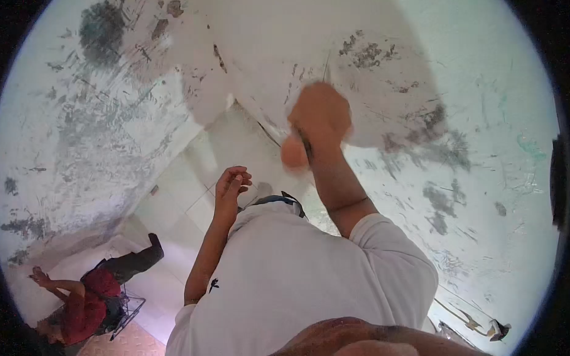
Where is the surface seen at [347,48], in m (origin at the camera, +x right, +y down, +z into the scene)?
(0.100, -0.201, 0.231)

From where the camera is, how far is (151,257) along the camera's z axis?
1245 millimetres

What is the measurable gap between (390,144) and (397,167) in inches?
2.60

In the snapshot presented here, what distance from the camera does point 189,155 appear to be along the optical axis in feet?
4.326

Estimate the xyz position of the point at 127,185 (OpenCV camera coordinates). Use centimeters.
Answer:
(-101.2, 4.6, 90.7)

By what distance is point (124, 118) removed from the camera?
1.705 feet

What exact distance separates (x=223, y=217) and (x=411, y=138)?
1.326ft

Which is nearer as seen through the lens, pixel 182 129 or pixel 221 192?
pixel 221 192

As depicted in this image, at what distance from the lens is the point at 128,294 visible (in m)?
1.121

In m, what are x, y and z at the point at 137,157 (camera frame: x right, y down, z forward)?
(-0.816, -0.120, 0.805)

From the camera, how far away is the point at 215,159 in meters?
1.359

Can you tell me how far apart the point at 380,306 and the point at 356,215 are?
0.743 feet

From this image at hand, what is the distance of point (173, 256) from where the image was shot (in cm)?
132.1

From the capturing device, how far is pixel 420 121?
0.223 metres

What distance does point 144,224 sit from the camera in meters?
1.286

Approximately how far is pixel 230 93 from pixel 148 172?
32.03 inches

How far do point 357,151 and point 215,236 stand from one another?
16.26 inches

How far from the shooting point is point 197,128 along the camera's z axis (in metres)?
1.222

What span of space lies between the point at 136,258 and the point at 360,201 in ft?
5.963
